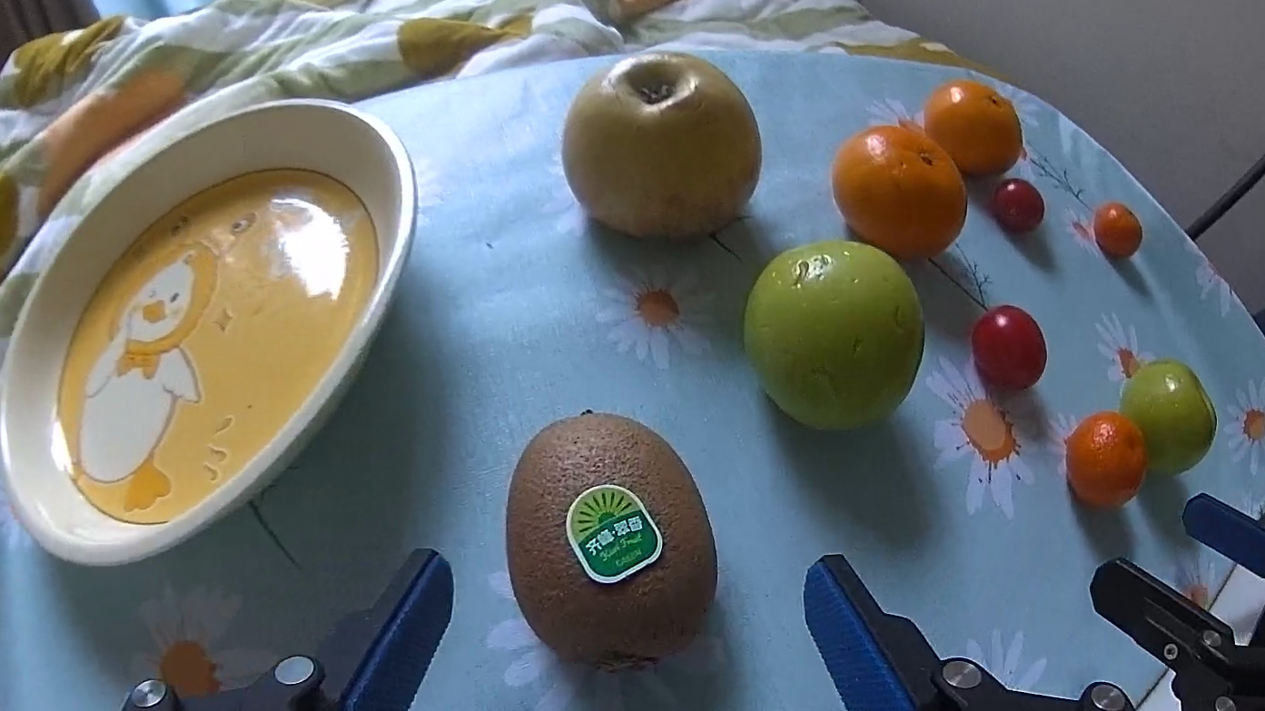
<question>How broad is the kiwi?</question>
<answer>roughly 4.6 cm</answer>
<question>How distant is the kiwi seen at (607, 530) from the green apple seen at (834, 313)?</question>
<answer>roughly 7.8 cm</answer>
